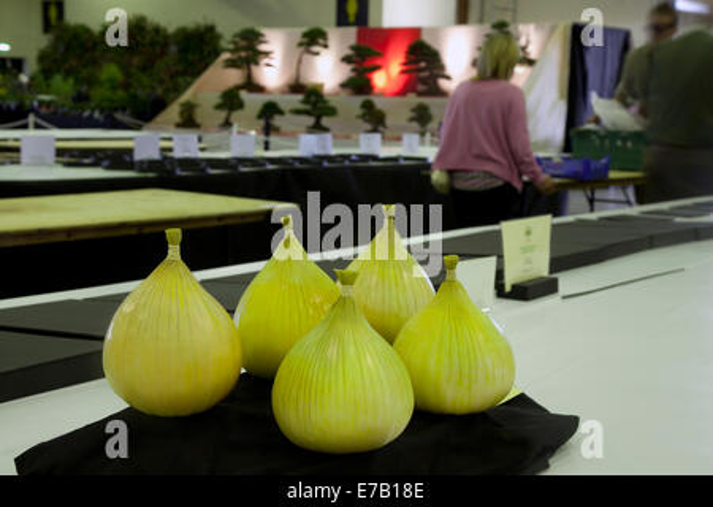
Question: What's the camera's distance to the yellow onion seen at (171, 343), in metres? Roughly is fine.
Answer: 1.73

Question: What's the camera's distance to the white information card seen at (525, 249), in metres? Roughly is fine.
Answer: 2.42

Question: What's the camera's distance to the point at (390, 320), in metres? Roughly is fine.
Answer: 1.85

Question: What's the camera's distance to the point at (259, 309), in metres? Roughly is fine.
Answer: 1.82

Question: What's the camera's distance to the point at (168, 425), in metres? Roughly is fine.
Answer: 1.76

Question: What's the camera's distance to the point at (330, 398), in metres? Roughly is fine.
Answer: 1.68

